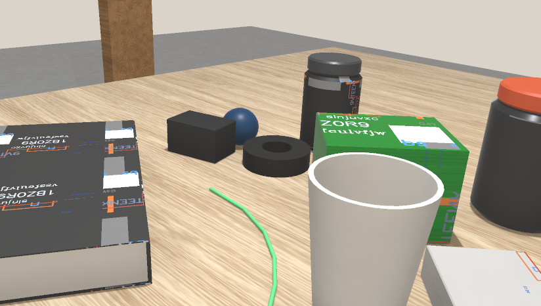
farther object (the ball at pixel (243, 124) | the point at (114, 144)) ... the ball at pixel (243, 124)
the jar at pixel (329, 88) depth (from camera) ... 52.1cm
closer to camera (the point at (304, 192) vs the point at (421, 223)) ... the point at (421, 223)
line length the jar at pixel (329, 88) to the ball at pixel (243, 124) ... 10.0cm
the block at pixel (201, 136) depth ... 50.8cm
the point at (473, 154) / the block at pixel (201, 136) distance ... 31.4cm
